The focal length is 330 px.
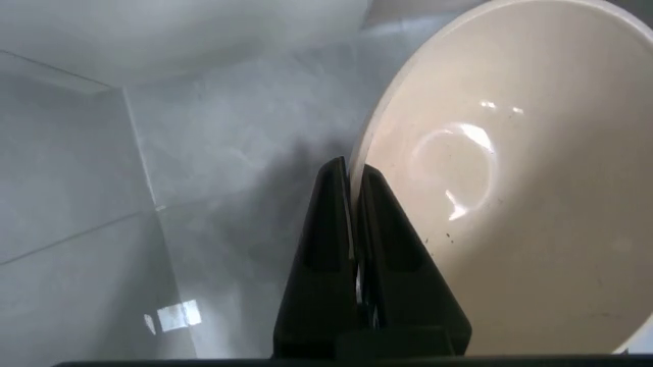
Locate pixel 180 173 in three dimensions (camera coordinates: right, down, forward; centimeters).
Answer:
(-29.8, -2.7, 68.0)

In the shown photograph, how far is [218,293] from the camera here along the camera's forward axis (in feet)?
2.330

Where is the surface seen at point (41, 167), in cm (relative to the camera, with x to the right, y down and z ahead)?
(-36.6, -2.5, 42.3)

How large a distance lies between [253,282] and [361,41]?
1.808 feet

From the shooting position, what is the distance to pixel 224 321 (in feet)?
2.355

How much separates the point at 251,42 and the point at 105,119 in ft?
1.043

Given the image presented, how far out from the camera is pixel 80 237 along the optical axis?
46.2 cm

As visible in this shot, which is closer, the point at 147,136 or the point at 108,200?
the point at 108,200

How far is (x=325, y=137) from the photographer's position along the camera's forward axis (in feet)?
2.251

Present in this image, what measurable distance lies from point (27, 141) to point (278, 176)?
1.293 ft

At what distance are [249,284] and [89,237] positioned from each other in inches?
12.79

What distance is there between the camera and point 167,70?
1.622 feet

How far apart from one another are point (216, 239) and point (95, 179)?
0.254 metres

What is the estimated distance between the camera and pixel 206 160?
2.228ft

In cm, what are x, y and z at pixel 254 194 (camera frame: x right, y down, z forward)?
(-14.7, 1.5, 69.2)

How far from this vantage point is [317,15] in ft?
1.351

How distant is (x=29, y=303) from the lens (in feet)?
1.204

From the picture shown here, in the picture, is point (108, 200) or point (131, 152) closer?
point (108, 200)

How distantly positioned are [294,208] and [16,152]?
44.0 cm

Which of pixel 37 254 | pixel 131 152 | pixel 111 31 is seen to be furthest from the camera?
pixel 131 152

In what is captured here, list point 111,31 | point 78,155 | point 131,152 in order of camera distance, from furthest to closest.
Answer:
point 131,152 > point 78,155 > point 111,31

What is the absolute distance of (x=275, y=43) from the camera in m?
0.481

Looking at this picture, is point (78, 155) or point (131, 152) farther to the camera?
point (131, 152)
